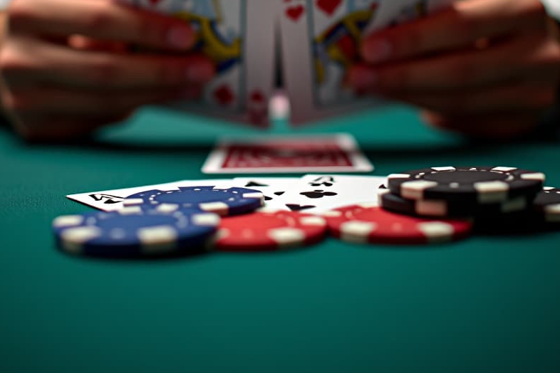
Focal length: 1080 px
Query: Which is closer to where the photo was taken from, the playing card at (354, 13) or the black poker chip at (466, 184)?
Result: black poker chip
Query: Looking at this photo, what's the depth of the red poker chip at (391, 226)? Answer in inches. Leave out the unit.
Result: 10.7
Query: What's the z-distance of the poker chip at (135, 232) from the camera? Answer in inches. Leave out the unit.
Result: 10.4
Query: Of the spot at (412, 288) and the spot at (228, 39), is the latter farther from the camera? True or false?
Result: true
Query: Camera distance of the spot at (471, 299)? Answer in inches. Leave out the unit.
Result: 9.4
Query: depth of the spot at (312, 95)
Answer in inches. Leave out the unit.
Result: 16.3
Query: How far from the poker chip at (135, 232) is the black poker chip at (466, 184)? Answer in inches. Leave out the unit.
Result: 3.5
